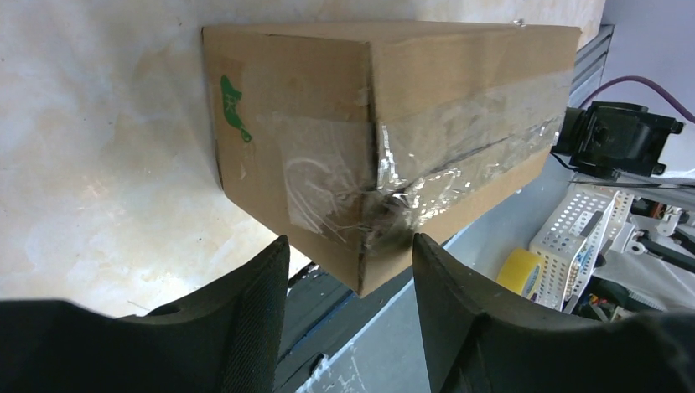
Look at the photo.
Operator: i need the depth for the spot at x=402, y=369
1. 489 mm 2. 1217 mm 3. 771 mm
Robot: 1
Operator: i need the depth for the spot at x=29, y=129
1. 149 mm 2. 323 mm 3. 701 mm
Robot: 1
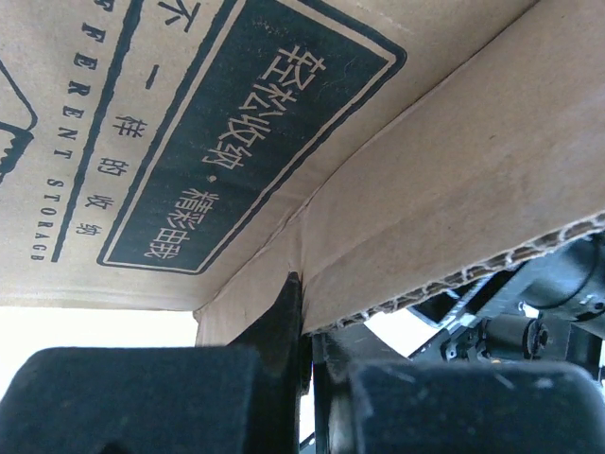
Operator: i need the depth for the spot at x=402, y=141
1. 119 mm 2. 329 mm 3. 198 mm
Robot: 1
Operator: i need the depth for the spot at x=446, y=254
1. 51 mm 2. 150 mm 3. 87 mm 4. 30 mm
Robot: 3
